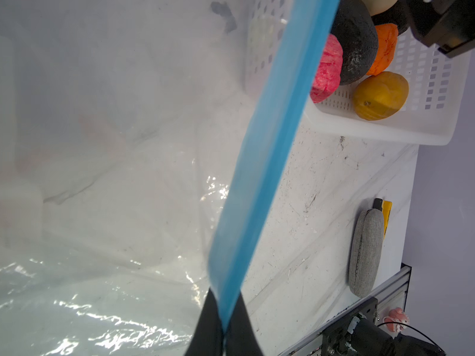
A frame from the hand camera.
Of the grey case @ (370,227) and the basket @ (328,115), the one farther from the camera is the grey case.
